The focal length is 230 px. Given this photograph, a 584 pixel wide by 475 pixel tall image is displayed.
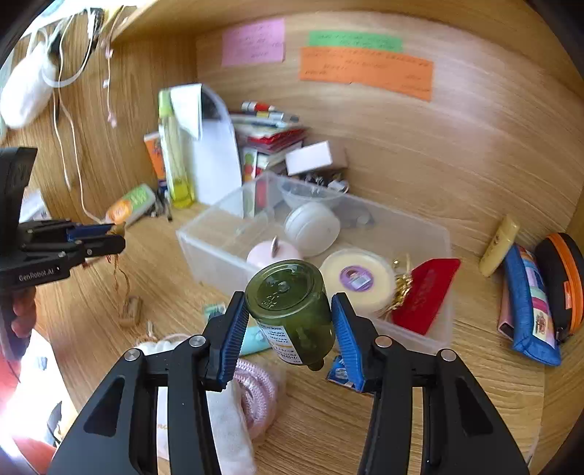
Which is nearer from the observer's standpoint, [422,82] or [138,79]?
[422,82]

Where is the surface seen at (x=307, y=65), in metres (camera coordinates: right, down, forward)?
(0.031, -0.284, 0.279)

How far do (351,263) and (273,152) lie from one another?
0.193 meters

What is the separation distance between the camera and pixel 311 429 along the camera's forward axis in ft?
0.445

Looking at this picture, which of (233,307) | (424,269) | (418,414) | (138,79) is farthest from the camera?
(138,79)

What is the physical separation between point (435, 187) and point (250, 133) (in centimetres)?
28.3

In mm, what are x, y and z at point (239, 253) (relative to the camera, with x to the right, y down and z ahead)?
(-64, 13, 295)

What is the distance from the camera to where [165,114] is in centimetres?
27.7

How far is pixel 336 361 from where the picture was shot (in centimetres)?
17.9

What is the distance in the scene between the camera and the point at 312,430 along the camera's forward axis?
135mm

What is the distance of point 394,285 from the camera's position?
0.168 m

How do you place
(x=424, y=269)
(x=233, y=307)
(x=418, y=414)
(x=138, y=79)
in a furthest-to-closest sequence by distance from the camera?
(x=138, y=79) → (x=424, y=269) → (x=418, y=414) → (x=233, y=307)

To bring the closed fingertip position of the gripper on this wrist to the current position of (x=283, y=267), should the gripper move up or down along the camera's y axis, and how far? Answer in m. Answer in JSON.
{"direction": "up", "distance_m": 0.023}

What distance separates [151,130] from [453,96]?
0.531 metres

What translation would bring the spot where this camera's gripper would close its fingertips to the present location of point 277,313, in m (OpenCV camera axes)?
(-0.006, -0.005, -0.032)

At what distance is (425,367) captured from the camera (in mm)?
62

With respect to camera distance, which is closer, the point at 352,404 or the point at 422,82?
the point at 352,404

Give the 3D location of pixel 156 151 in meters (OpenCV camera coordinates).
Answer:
(-0.264, -0.183, 0.370)

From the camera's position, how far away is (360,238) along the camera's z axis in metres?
0.291

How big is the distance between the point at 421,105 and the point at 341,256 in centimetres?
25.0

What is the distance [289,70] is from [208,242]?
30.8cm

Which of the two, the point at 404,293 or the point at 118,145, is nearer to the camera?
the point at 404,293

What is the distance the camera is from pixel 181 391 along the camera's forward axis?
50 millimetres

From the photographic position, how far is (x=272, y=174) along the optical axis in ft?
1.000

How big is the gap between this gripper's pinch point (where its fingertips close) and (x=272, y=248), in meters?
0.096

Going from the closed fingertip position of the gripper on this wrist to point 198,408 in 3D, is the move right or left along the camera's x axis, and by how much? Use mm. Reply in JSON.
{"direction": "left", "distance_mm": 25}

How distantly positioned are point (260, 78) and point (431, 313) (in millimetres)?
434
